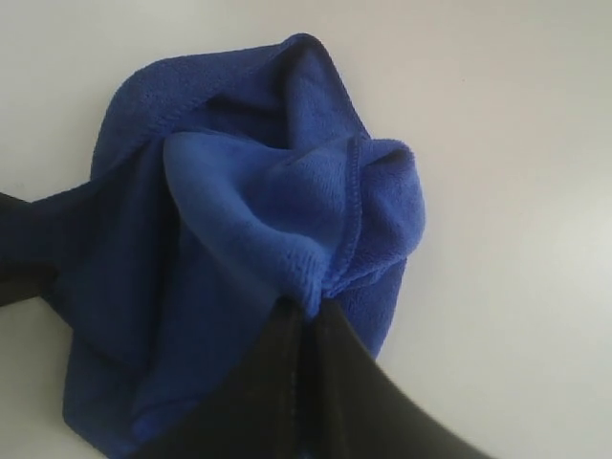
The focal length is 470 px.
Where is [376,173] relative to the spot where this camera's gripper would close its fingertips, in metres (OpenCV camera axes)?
(0.037, -0.050, 0.123)

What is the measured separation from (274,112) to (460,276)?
0.490 ft

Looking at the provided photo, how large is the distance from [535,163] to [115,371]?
27.3 centimetres

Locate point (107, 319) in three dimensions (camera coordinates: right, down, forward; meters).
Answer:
(-0.101, 0.057, 0.243)

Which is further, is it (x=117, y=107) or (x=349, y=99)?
(x=349, y=99)

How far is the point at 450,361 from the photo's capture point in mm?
270

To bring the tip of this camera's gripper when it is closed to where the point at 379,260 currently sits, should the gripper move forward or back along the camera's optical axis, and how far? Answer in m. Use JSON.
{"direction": "forward", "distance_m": 0.124}

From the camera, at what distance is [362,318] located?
25.7 cm

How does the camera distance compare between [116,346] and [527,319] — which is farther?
[527,319]

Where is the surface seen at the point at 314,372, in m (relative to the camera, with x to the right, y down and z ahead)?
(0.002, 0.033, 0.095)

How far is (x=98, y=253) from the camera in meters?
0.251

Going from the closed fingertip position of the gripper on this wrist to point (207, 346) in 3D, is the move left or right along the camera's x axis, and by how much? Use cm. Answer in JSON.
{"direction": "left", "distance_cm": 4.6}

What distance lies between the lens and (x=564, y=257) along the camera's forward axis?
28.6cm

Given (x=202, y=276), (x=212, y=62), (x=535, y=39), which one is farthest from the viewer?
(x=535, y=39)

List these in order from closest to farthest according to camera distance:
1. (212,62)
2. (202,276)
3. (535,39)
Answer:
(202,276) < (212,62) < (535,39)

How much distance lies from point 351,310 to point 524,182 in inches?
5.50

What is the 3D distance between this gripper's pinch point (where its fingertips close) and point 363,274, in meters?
0.132

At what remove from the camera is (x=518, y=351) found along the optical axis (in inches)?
10.70

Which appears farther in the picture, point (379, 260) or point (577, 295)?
point (577, 295)

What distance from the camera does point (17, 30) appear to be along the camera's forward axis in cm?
31.8

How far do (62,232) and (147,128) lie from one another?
2.85 inches

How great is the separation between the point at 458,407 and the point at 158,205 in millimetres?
198

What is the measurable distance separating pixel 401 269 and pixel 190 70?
0.163m

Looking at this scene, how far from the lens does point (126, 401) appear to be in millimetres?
240

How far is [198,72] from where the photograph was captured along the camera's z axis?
0.268 m

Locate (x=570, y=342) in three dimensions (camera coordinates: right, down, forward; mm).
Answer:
(152, 77, 273)

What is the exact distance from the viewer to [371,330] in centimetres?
25.9
